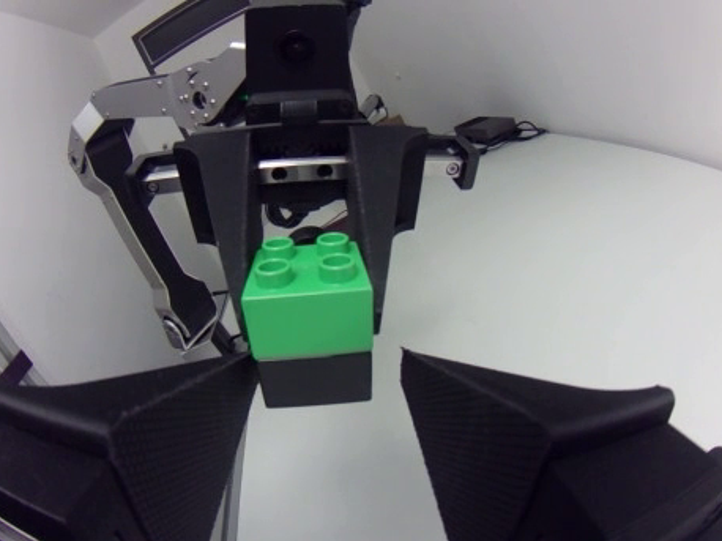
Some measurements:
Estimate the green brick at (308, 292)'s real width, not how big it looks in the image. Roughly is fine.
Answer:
Something like 3 cm.
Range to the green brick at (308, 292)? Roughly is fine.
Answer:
Approximately 8 cm.
